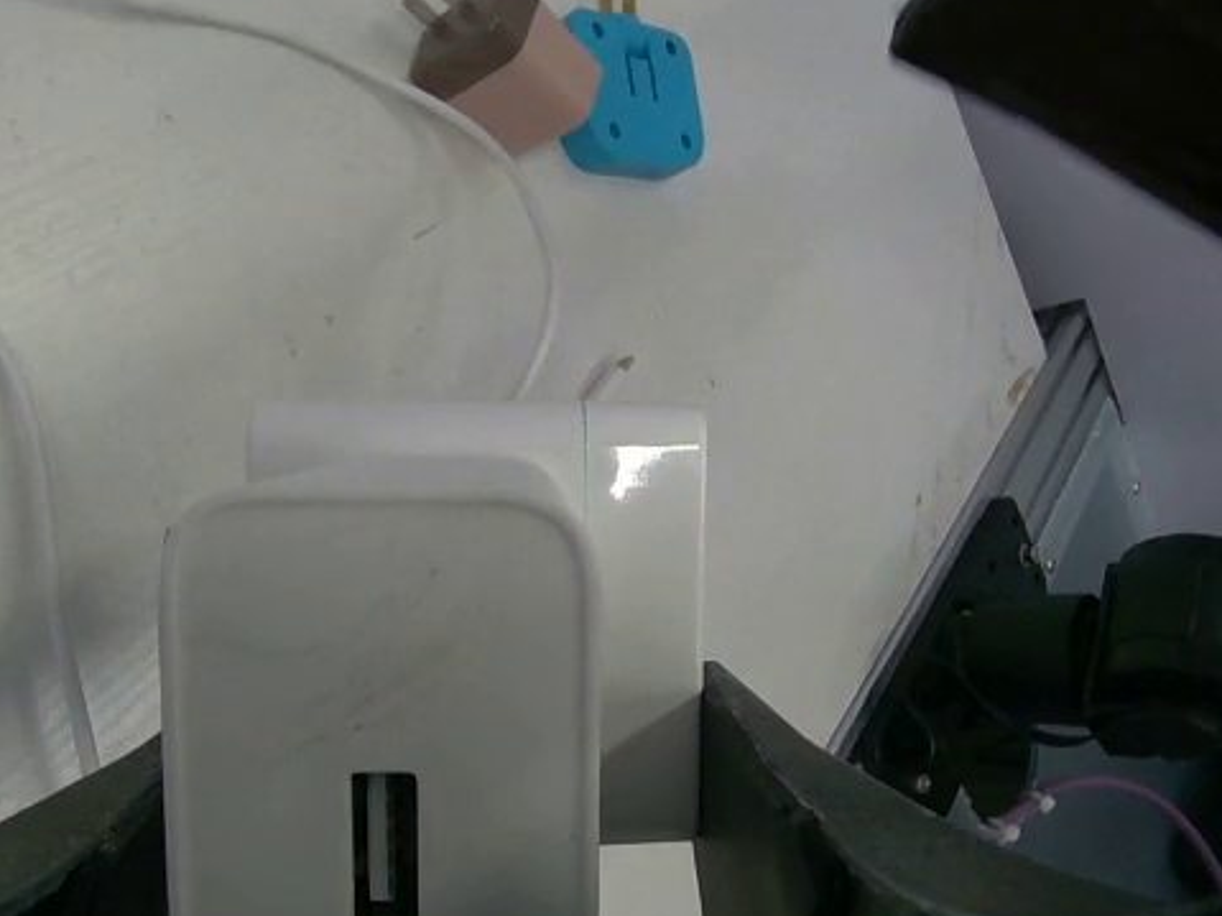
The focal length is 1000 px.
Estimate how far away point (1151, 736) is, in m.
0.409
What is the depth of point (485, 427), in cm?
12.4
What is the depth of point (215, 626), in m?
0.076
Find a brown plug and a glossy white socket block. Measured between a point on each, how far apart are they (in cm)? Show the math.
Brown plug: pixel (496, 54), depth ≈ 29.1 cm
Glossy white socket block: pixel (378, 618), depth ≈ 7.8 cm
Gap across the image ≈ 14.3 cm
Depth gap = 29.1 - 7.8 = 21.3 cm
Distance = √(gap across the image² + depth gap²) = √(14.3² + 21.3²) = 25.7 cm
